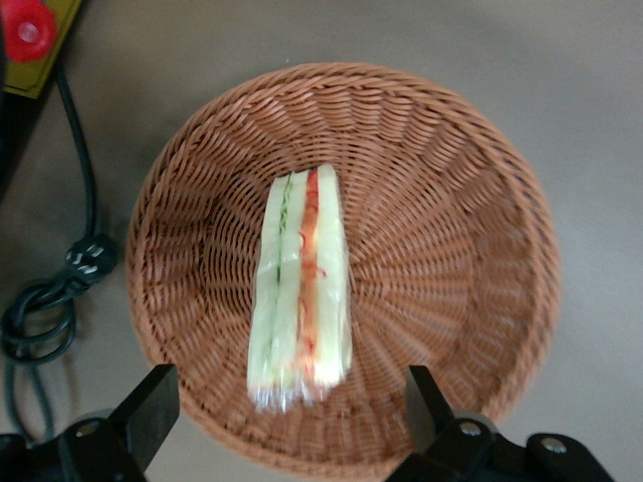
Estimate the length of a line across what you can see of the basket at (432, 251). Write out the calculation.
True span ~ 29.4 cm
Edges: (150, 362), (531, 171)
Span in pixels = sqrt((531 - 150)**2 + (362 - 171)**2) = 426 px
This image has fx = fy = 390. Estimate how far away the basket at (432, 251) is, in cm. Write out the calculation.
Depth = focal length * true span / span in pixels = 390 * 29.4 / 426 = 26.9 cm
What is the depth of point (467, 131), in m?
0.241
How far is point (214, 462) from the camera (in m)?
0.356
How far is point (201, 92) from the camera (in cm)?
30.7
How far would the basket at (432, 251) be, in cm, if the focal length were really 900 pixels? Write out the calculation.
Depth = focal length * true span / span in pixels = 900 * 29.4 / 426 = 62.1 cm
